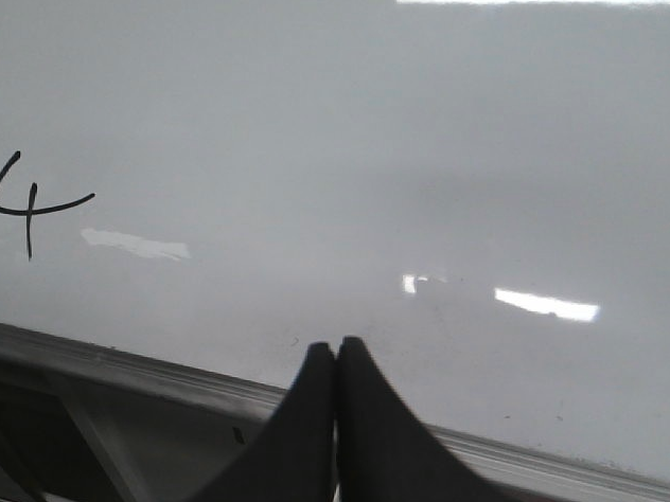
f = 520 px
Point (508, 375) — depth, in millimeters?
Maybe 240 millimeters.
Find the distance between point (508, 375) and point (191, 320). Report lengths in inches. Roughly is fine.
It's about 6 inches.
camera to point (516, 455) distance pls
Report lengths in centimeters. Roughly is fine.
24 centimeters.
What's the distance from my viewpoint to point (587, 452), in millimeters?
Looks like 232 millimeters.
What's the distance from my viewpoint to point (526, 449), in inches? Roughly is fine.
It's about 9 inches away.
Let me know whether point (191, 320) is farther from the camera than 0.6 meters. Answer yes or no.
no
